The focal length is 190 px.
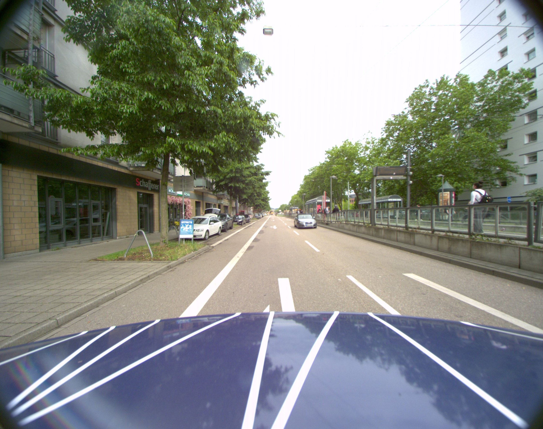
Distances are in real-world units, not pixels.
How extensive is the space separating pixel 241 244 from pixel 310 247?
387 centimetres

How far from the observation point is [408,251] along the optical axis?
6.97m

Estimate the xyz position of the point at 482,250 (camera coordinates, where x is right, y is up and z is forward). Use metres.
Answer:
(5.27, -0.84, 4.79)

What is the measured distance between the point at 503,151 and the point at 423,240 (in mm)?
37890

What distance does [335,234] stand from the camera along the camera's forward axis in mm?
13390

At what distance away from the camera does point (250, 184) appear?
23113 mm

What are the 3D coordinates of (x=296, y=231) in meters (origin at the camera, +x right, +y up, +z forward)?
(2.13, -1.28, 16.80)

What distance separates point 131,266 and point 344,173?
4092 cm

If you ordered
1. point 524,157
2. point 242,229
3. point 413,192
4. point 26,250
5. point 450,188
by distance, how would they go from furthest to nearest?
point 413,192
point 524,157
point 450,188
point 242,229
point 26,250

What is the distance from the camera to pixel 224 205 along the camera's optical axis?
35032 mm

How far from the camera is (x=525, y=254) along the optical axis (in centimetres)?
402

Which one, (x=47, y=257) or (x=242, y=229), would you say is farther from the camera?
(x=242, y=229)

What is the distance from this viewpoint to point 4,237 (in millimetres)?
6366

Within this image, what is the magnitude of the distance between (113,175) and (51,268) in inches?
260

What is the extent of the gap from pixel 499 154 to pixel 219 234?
139 feet

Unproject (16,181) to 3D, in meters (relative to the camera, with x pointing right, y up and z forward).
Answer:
(-8.94, 1.23, 6.65)

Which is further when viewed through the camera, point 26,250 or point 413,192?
point 413,192

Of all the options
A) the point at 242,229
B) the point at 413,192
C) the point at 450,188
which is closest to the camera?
the point at 242,229

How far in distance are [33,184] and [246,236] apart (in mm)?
10360

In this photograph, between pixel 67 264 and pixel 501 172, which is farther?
pixel 501 172

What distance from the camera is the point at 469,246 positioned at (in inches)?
200

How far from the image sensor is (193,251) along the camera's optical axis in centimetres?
815

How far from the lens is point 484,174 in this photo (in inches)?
1016
